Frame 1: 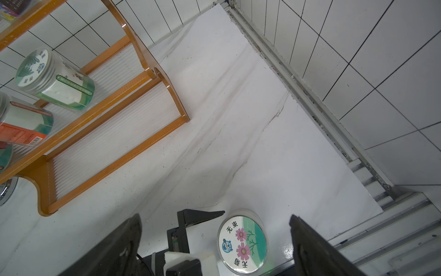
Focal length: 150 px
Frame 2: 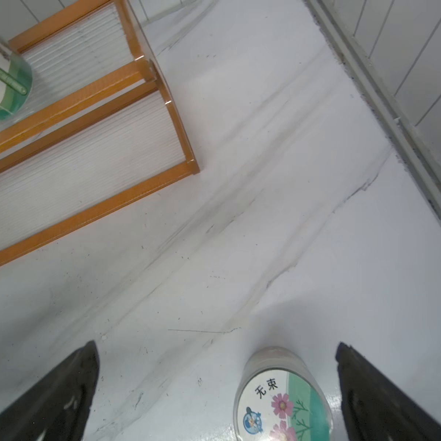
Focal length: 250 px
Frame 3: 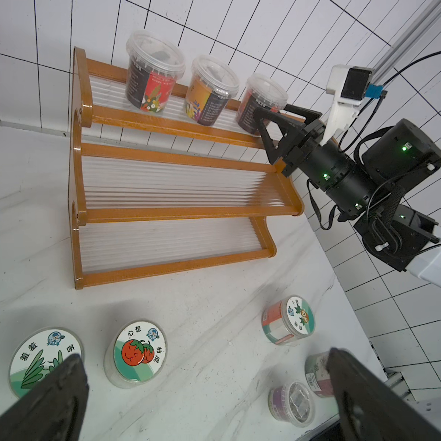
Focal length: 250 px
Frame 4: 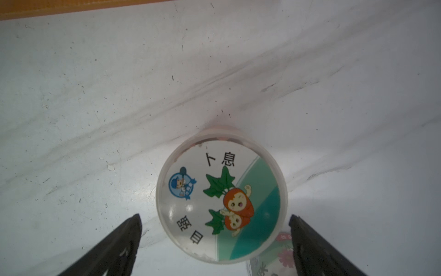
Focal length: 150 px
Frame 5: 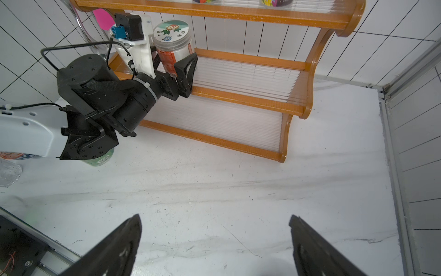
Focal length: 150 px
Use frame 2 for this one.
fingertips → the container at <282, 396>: 0.157 metres
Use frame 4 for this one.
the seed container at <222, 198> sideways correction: right: 0.004 metres
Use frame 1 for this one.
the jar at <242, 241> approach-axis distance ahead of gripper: 0.089 metres
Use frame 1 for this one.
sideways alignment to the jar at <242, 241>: right: 0.044 metres
